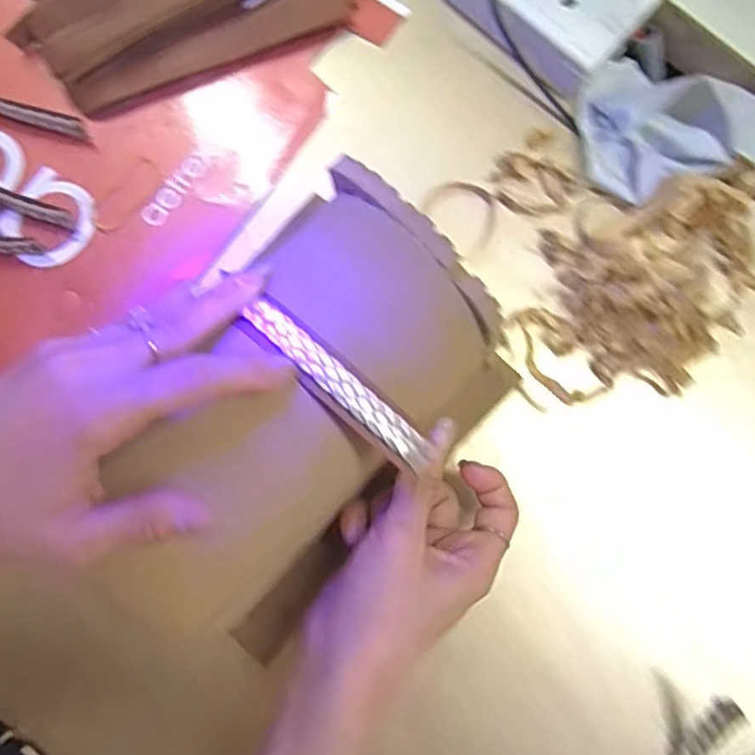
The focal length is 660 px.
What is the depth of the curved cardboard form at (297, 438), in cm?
31.5
